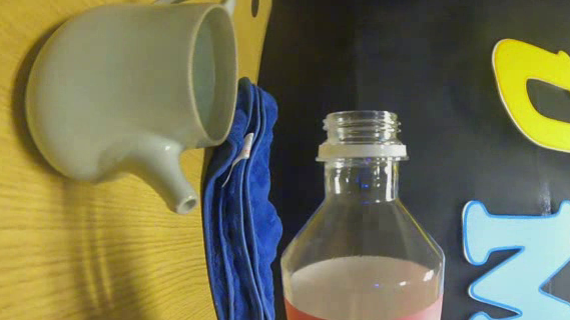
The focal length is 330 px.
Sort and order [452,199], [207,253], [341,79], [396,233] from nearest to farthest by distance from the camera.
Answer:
1. [396,233]
2. [207,253]
3. [452,199]
4. [341,79]

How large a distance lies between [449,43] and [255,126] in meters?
0.45

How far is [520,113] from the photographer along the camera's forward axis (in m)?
0.51

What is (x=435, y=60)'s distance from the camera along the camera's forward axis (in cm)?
53.6

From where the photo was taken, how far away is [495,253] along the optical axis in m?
0.43

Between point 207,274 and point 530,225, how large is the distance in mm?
537

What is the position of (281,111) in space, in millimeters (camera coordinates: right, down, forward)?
(-8, -95, 555)

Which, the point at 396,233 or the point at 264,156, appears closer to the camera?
the point at 396,233

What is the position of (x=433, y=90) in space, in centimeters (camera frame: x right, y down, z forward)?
(25.5, -15.5, 53.1)

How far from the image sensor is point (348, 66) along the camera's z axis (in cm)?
55.1

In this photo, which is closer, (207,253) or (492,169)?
(207,253)

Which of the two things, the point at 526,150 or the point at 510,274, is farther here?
the point at 526,150

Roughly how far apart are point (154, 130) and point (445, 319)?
1.729 feet

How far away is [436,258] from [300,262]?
0.04 meters

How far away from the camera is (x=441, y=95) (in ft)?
1.73

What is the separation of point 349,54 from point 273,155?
242 mm

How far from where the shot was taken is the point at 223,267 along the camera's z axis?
0.864 ft

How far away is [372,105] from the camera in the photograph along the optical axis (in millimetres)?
537

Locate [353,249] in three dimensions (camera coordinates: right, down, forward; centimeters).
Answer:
(2.0, 3.0, 9.1)

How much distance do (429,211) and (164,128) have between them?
18.82 inches

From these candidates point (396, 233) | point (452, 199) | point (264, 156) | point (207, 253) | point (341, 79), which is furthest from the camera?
point (341, 79)

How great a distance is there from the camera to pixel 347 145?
0.328ft

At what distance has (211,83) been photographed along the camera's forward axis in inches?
4.98
